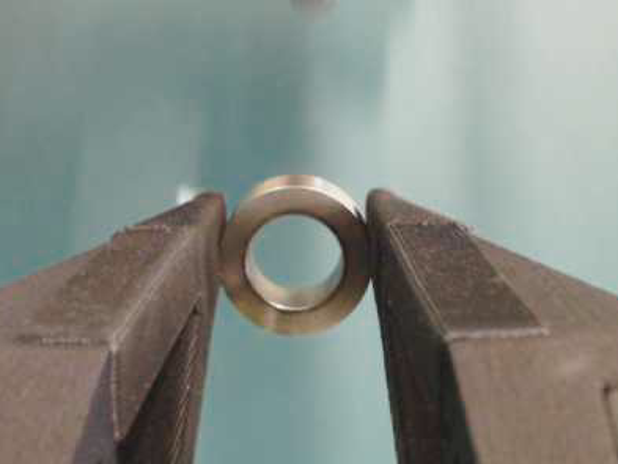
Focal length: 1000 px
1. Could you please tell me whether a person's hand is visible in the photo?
No, there's no hand in view.
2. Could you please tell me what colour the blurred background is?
The background is a pale blue-green.
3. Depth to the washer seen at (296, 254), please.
approximately 24 centimetres
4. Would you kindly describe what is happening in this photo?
Two dark, tapered gripper jaws reach in from the left and right, with a small, shiny metal ring between their tips. The ring's round hole faces the camera. Behind it is a smooth, out-of-focus surface with soft reflections.
